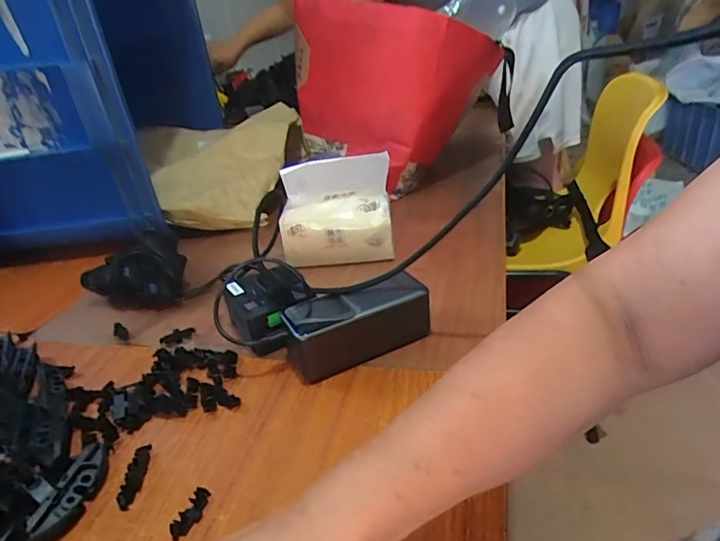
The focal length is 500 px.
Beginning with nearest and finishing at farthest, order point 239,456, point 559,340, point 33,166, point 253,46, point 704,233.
1. point 704,233
2. point 559,340
3. point 239,456
4. point 33,166
5. point 253,46

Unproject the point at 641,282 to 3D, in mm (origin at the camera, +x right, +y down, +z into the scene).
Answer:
(153, 7, 269)

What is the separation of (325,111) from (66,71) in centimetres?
35.7

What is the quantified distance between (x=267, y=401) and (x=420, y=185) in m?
0.525

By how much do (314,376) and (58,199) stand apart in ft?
1.634

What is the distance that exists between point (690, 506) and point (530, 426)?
0.959 metres

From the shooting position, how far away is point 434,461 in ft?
0.787

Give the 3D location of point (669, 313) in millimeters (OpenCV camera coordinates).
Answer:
(163, 22, 262)

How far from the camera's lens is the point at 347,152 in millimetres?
775

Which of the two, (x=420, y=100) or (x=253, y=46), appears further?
(x=253, y=46)

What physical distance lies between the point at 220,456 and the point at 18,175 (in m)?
0.542

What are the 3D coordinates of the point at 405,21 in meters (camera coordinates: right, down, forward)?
(0.067, -0.364, 0.728)

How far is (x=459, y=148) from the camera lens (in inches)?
35.88

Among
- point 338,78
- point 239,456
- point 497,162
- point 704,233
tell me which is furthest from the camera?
point 497,162

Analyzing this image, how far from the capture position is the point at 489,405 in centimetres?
26.3

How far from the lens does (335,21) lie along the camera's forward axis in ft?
2.496

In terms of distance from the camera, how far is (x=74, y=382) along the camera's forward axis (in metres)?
0.470

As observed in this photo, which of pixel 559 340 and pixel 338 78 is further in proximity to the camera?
pixel 338 78

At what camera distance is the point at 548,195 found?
3.690ft

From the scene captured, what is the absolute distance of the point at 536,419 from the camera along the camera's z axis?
273 millimetres

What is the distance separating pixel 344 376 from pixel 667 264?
0.264m

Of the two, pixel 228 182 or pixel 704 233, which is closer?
pixel 704 233

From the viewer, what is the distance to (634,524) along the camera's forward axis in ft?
3.199
